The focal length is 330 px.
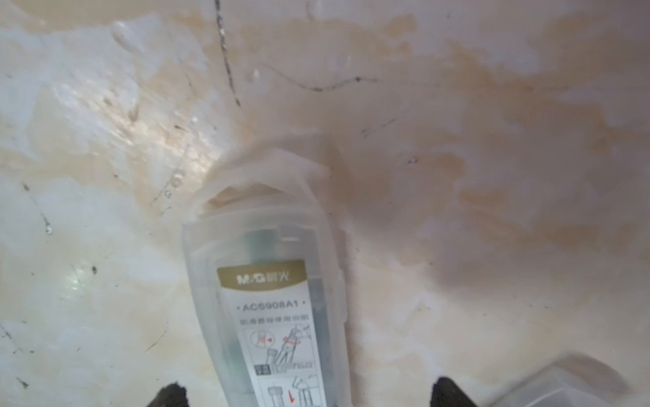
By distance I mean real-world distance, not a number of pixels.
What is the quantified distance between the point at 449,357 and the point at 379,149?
0.087 meters

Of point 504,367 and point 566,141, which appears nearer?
point 566,141

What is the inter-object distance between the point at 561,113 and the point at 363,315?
0.273ft

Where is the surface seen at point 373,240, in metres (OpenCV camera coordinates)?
(0.015, 0.011, 0.107)

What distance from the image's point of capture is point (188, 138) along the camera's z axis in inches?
3.63

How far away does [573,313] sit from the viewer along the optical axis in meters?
0.122

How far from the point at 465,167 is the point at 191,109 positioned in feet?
0.255

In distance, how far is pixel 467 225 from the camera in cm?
10.6

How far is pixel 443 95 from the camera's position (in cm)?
8.8

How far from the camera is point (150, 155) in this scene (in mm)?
94

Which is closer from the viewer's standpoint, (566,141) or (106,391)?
(566,141)

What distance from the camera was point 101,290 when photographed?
4.56 inches

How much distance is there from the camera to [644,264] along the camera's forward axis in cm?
11.3

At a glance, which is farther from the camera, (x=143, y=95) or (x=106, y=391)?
(x=106, y=391)

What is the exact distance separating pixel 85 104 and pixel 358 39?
0.074 meters

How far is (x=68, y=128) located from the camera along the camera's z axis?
0.296 ft

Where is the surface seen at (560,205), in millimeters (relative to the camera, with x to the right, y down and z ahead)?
(70, 1, 103)

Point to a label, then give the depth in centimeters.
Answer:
[282, 343], 10.1 centimeters
